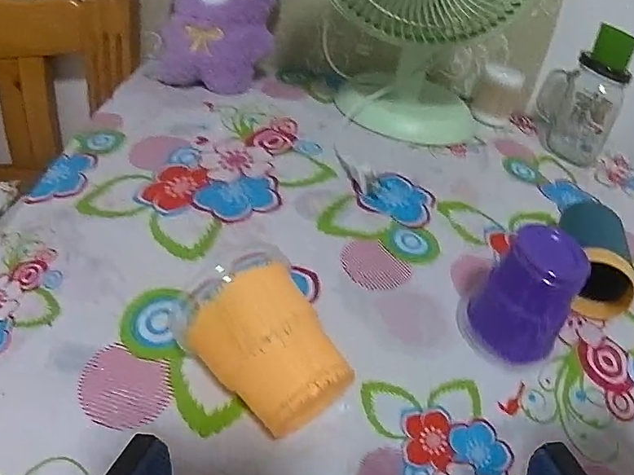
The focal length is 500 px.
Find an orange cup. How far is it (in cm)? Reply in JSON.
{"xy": [255, 332], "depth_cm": 23.7}
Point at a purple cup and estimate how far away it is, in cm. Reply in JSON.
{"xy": [517, 310], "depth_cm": 30.0}
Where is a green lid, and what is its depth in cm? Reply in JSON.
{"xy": [613, 49], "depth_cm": 48.2}
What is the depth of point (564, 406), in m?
0.309
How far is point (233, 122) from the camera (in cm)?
49.7
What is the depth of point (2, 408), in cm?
23.5
